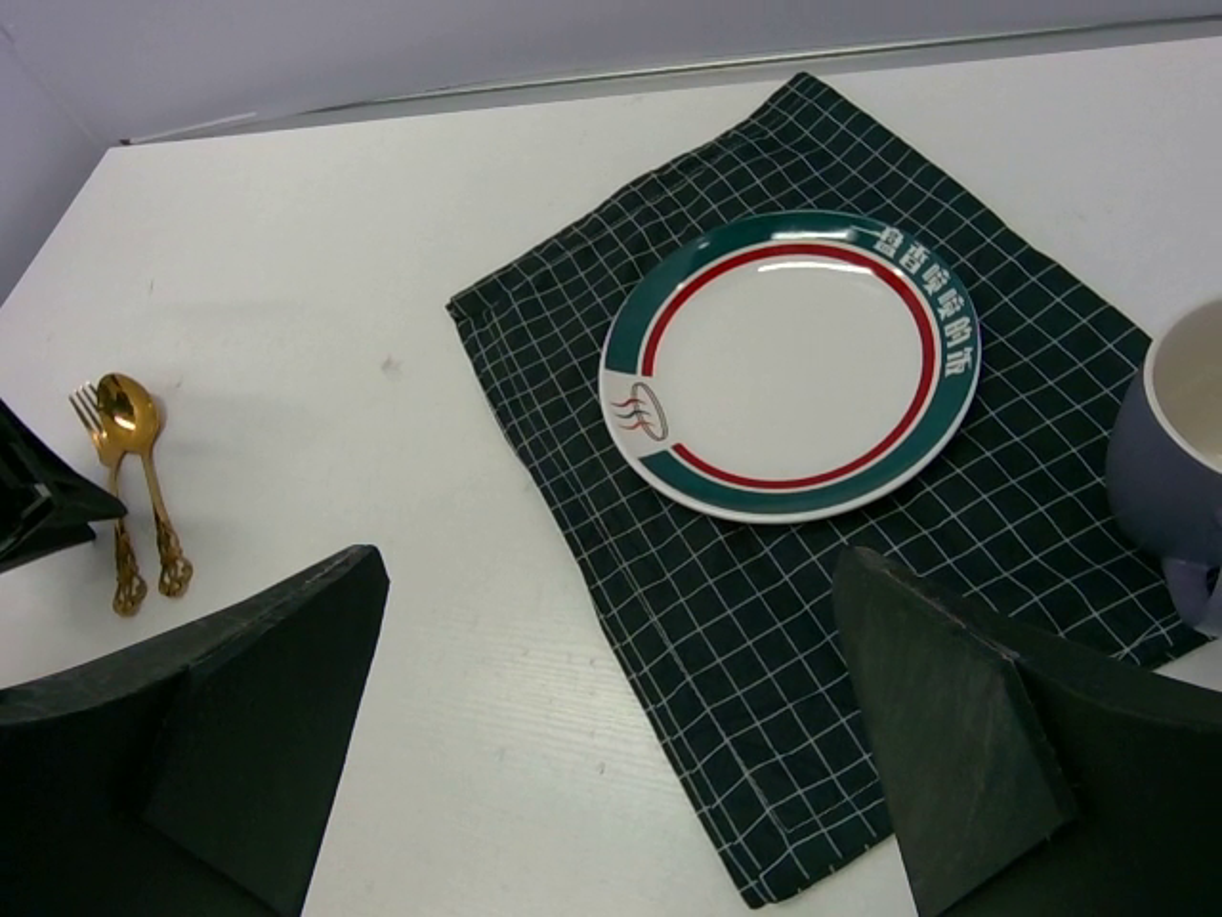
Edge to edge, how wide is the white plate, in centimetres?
19.8 cm
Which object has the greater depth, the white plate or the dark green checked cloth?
The white plate
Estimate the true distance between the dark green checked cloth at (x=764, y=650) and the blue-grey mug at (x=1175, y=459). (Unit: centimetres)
17.9 cm
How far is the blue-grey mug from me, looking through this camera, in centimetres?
25.2 cm
